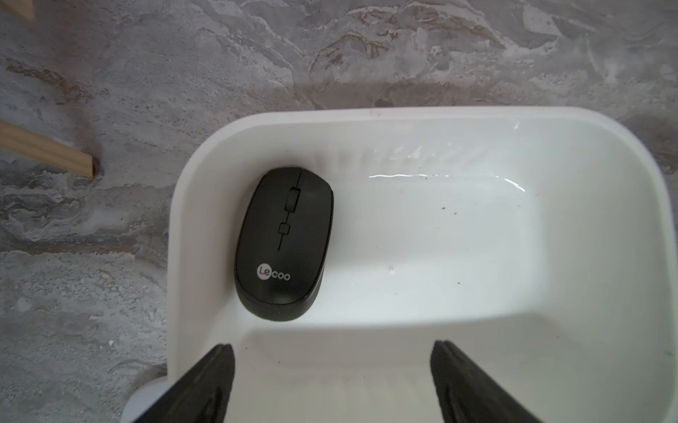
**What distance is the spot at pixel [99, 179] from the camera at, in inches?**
7.0 inches

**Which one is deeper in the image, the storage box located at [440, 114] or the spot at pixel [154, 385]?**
the spot at pixel [154, 385]

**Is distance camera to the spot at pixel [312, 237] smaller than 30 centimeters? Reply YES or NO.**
YES

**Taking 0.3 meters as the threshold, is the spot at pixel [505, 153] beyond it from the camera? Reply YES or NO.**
NO

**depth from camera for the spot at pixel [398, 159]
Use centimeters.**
16.3 centimeters

